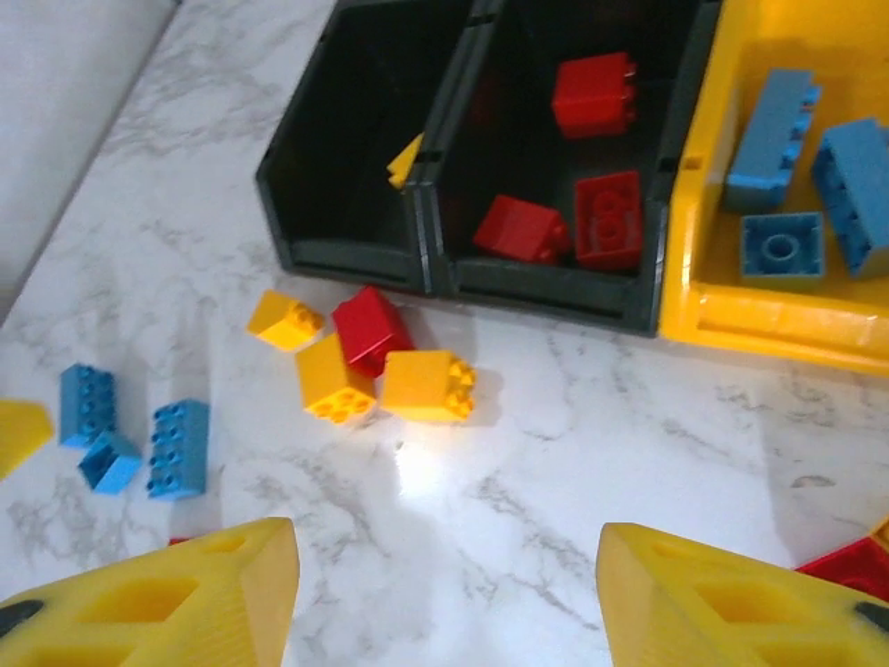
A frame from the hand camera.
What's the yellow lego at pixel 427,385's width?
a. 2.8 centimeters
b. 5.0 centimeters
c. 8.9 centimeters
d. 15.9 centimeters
b
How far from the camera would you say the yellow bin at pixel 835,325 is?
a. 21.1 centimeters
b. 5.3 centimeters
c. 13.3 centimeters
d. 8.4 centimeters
a
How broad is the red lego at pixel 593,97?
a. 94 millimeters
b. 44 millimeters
b
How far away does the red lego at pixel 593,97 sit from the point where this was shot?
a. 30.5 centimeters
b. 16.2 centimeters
a
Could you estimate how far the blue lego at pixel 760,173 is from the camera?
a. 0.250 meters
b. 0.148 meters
a
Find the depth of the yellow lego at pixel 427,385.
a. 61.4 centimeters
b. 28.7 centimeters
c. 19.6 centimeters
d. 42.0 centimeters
b
